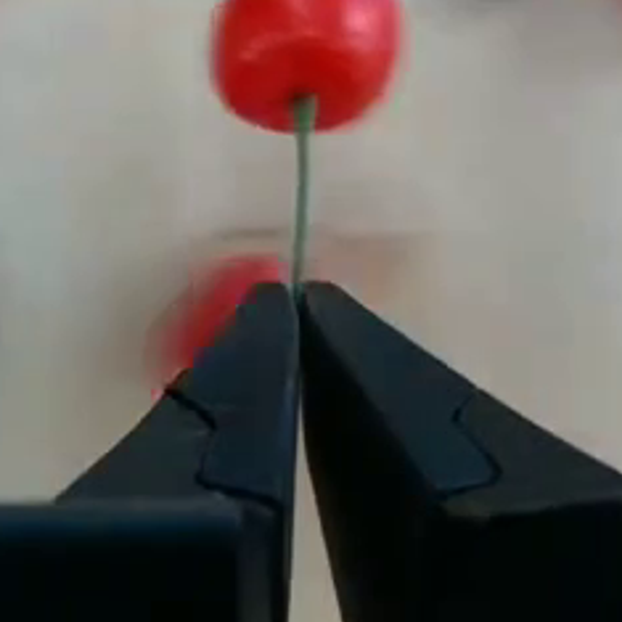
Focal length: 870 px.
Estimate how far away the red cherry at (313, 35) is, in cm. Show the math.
Physical size ≈ 2.4 cm
Endpoints: (213, 35), (400, 35)
Apparent size = 400 − 213 = 187 px
Depth = focal length × physical size / apparent size = 870 × 2.4 / 187 = 11.2 cm
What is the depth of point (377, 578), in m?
0.079
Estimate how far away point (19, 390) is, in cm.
15.0
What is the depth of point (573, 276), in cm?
16.0
